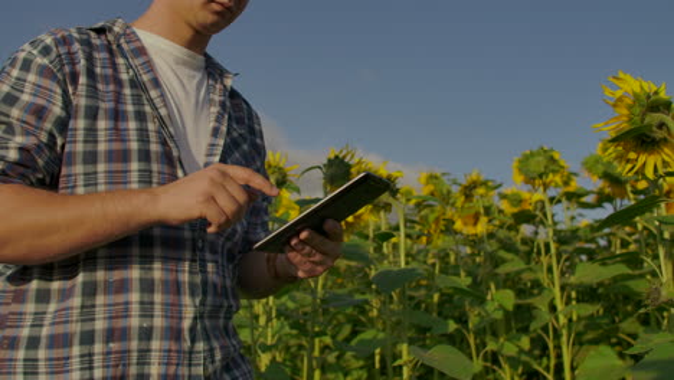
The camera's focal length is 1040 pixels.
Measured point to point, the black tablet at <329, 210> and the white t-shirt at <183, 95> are 0.36 m apart.
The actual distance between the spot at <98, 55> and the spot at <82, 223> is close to 0.35 m.
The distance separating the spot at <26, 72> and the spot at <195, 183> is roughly 0.35 m.
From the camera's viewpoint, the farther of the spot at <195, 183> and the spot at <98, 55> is the spot at <98, 55>.
